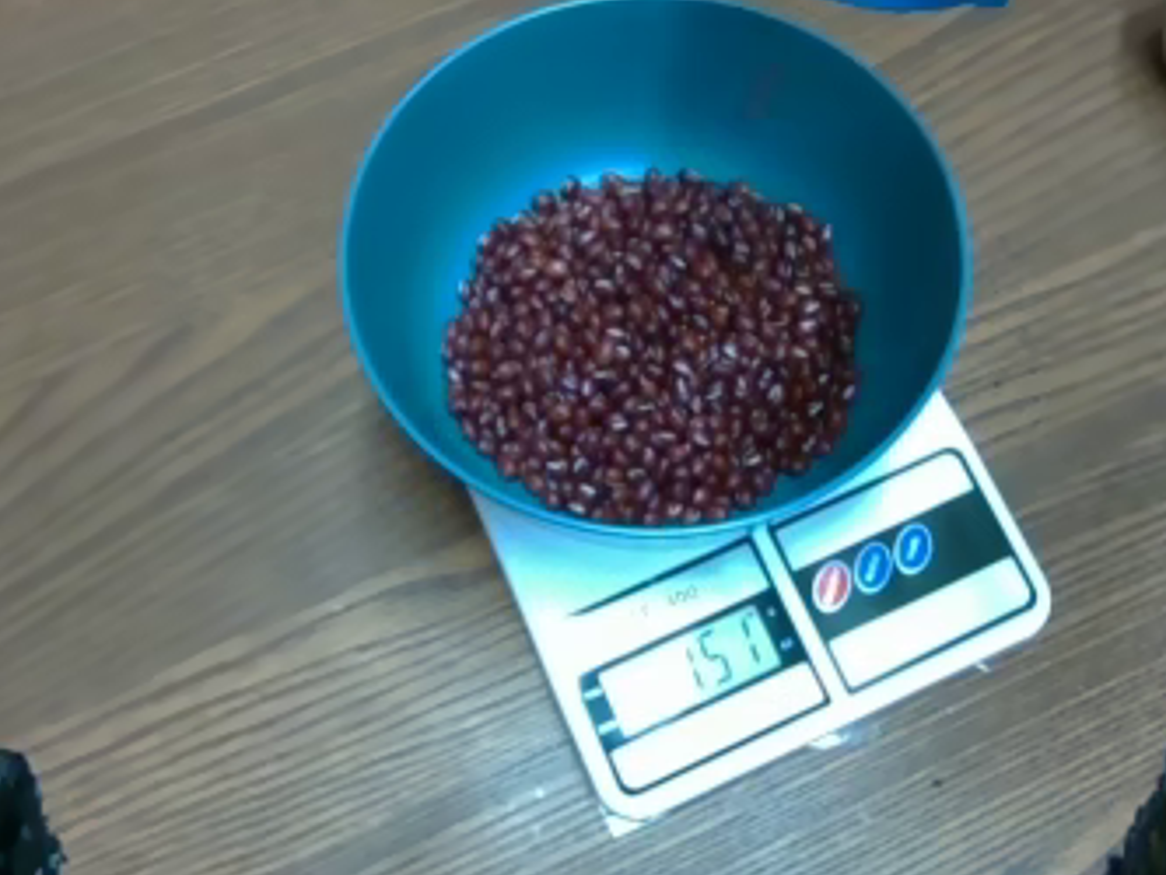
[request] For the little flat white kitchen scale located at <926, 586> to end up at the dark red-brown beans, does it shift right or left?
[reply] Left.
[request] Is the dark red-brown beans narrow enough to be grasped by fingers that can open only to 6.2 centimetres?
[reply] No.
[request] For the dark red-brown beans, the stationary target, which direction must the round teal-blue bowl located at <400, 239> be moved horizontally in the image?
[reply] Right.
[request] quick one: in the image, would the dark red-brown beans go down or up to get to the little flat white kitchen scale located at <926, 586>?
[reply] Down.
